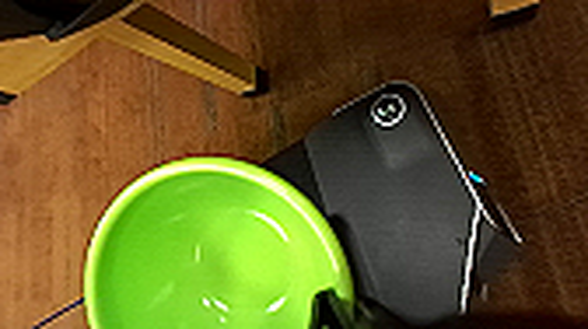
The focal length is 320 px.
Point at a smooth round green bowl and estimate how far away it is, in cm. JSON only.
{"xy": [215, 253], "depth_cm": 16.4}
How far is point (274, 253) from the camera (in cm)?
16.0
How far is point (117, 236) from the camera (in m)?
0.144
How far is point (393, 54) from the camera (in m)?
0.813
